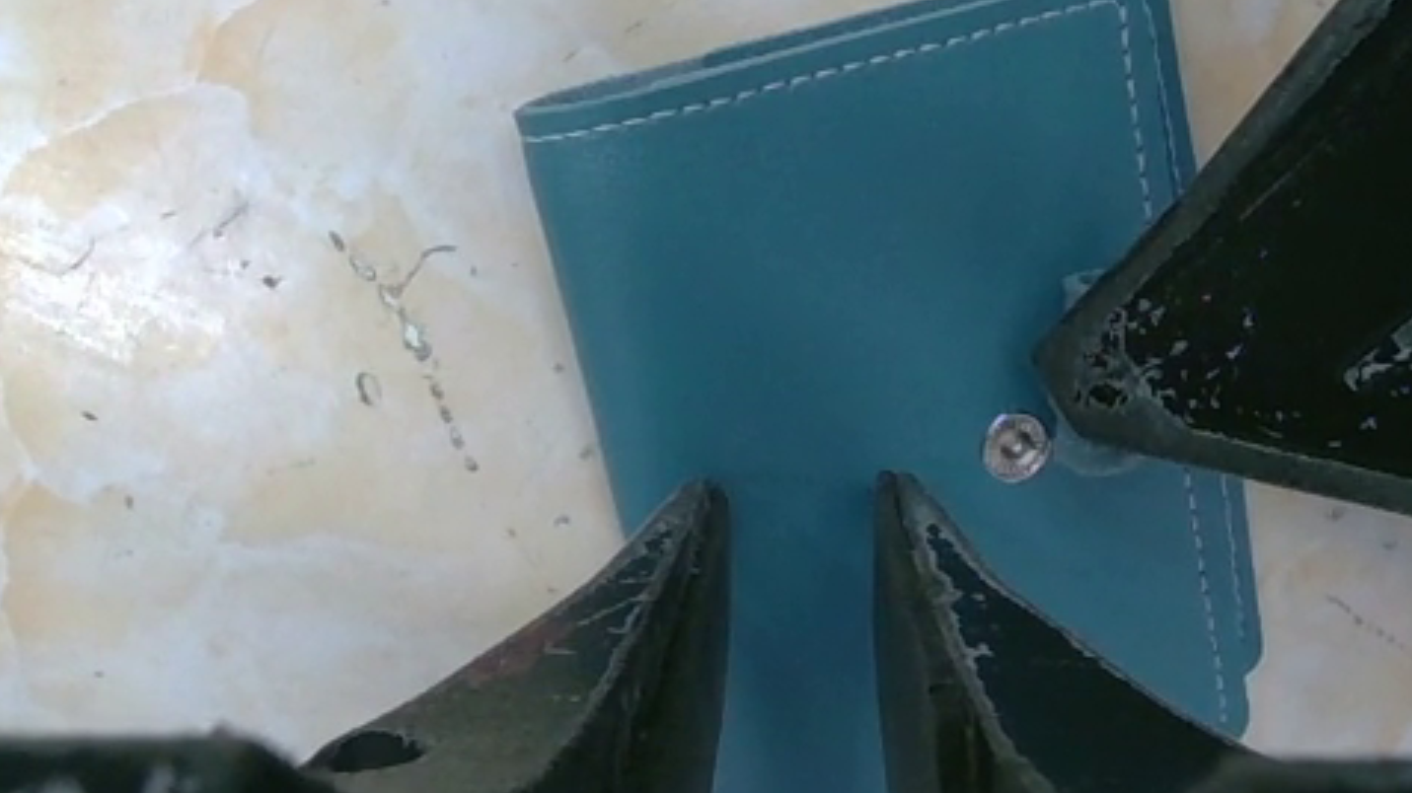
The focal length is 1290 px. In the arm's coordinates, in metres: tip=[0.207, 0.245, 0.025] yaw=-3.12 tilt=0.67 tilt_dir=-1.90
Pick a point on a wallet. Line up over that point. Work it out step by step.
Wallet: pixel (836, 199)
Going straight down, the gripper lands at: (791, 494)
Gap right in the picture ≈ 0.006 m
Gap up in the picture ≈ 0.035 m
Picture right, in the arm's axes = (cos(yaw), sin(yaw)) = (cos(-3.12), sin(-3.12)) = (-1.000, -0.022)
Picture up, in the arm's axes = (-sin(yaw), cos(yaw)) = (0.022, -1.000)
Move = gap right × picture right + gap up × picture up = 0.006 × (-1.000, -0.022) + 0.035 × (0.022, -1.000) = (-0.005, -0.035) m
Target = tip + move = (0.207, 0.245) + (-0.005, -0.035) = (0.202, 0.210) m
Distance to move = √((-0.005)² + (-0.035)²) = 0.035 m
Lined up before the move (within 0.02 m)? 0.035 ≥ 0.02, so no
